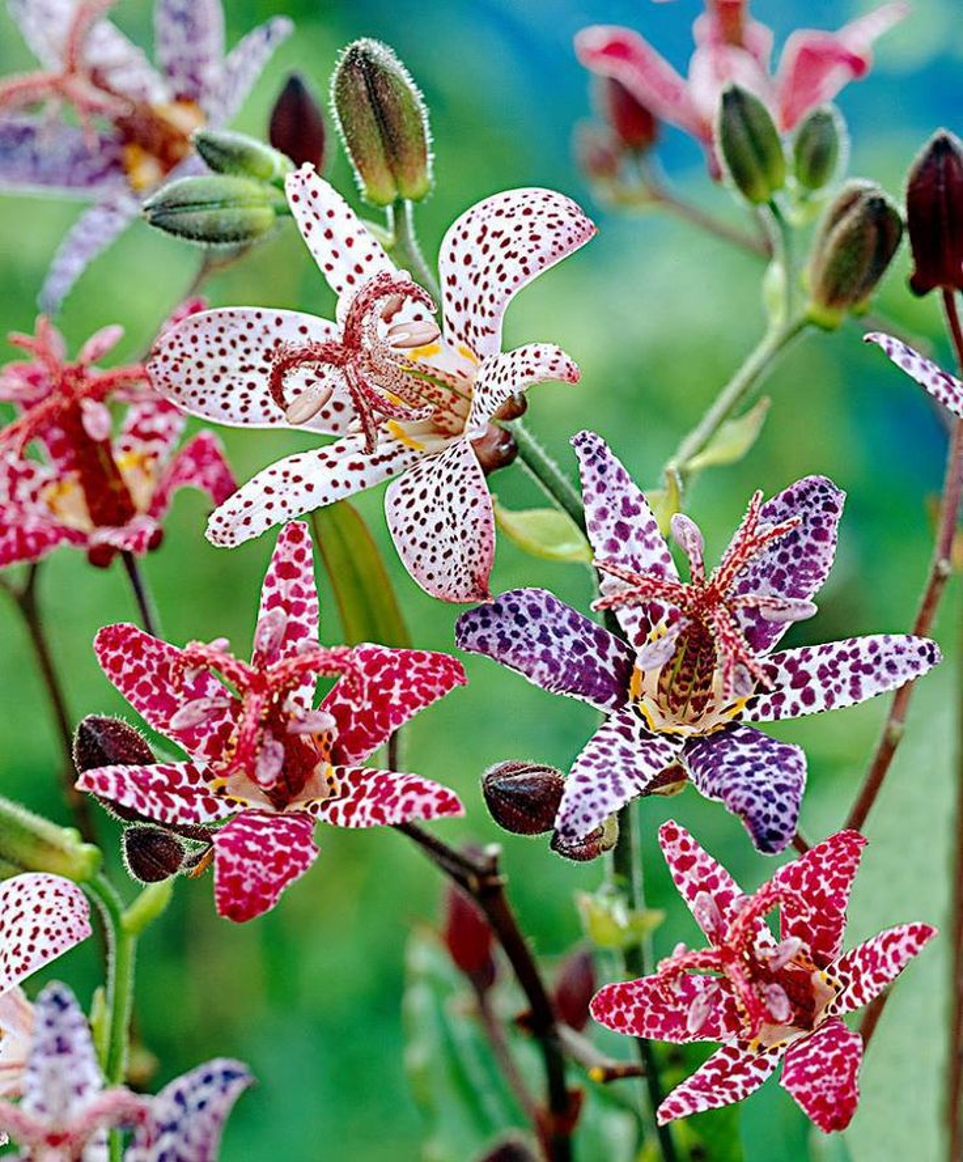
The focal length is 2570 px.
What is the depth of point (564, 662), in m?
0.218
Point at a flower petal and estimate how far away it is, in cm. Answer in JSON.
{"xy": [306, 487], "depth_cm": 22.4}
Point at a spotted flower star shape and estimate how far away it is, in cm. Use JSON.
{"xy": [692, 652], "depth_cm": 23.0}
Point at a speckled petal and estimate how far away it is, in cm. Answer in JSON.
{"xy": [550, 647], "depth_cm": 21.6}
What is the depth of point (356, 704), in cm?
22.2
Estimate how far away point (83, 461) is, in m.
0.257
